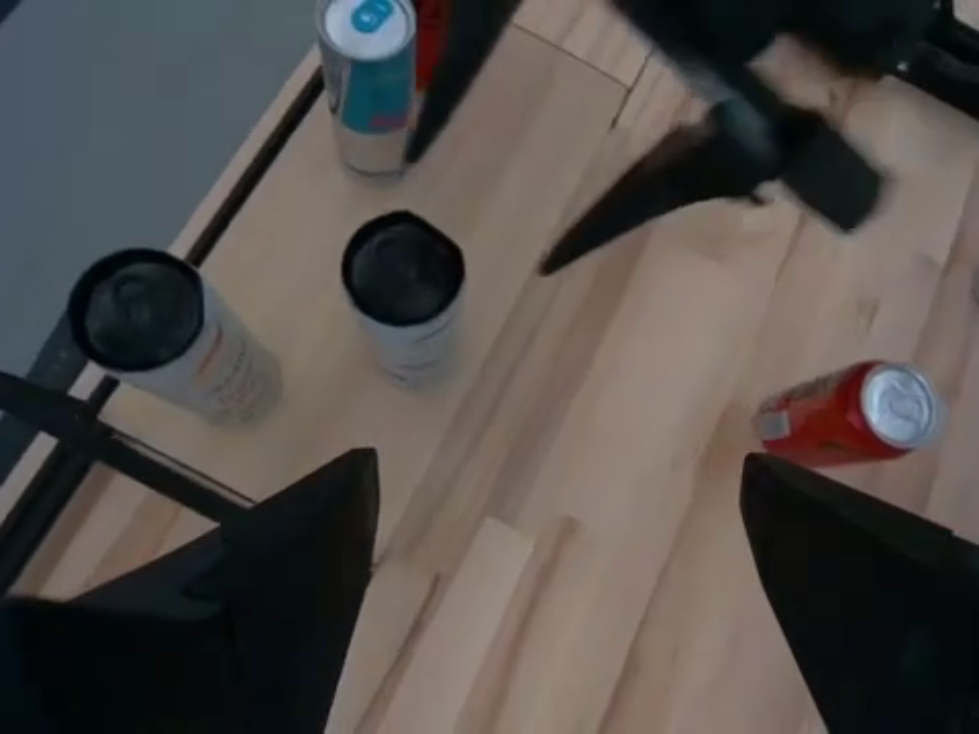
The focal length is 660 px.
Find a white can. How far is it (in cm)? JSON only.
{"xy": [158, 329], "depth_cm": 27.2}
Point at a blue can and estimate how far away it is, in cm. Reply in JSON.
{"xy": [357, 49], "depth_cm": 34.5}
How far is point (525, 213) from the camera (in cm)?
48.2
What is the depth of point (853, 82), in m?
0.617
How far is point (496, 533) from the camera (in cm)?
47.1
